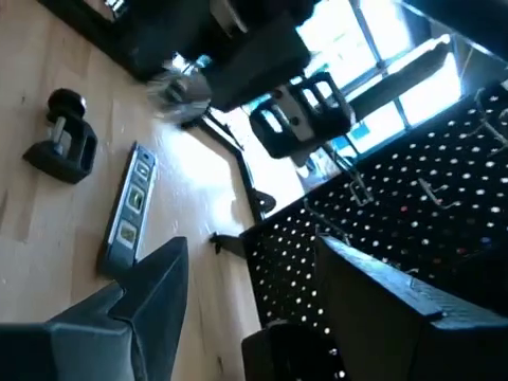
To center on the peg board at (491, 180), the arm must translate right.
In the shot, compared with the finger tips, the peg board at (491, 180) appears higher.
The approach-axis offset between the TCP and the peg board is 0.26 meters.
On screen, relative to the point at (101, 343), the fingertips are higher.
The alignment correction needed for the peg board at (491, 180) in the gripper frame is 0.29 meters to the right and 0.06 meters down.
